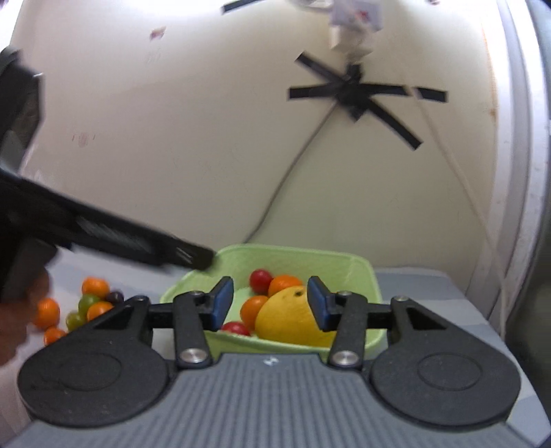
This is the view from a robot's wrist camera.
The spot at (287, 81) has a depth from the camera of 31.4 cm.
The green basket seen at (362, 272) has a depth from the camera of 25.4 cm.
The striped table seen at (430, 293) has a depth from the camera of 27.2 cm.
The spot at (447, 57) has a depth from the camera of 24.6 cm.
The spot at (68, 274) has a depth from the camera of 30.1 cm.
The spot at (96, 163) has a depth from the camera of 42.1 cm.
